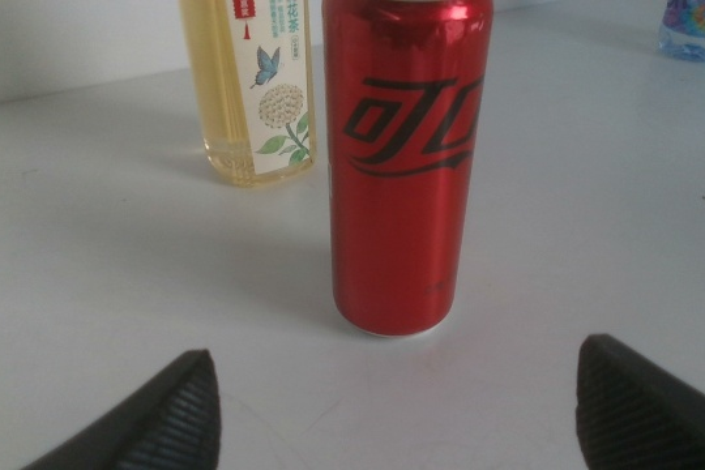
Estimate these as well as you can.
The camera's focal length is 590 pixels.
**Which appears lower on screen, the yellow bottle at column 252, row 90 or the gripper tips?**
the gripper tips

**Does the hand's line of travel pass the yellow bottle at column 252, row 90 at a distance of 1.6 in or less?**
nope

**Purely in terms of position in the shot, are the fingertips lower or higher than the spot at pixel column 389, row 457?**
higher

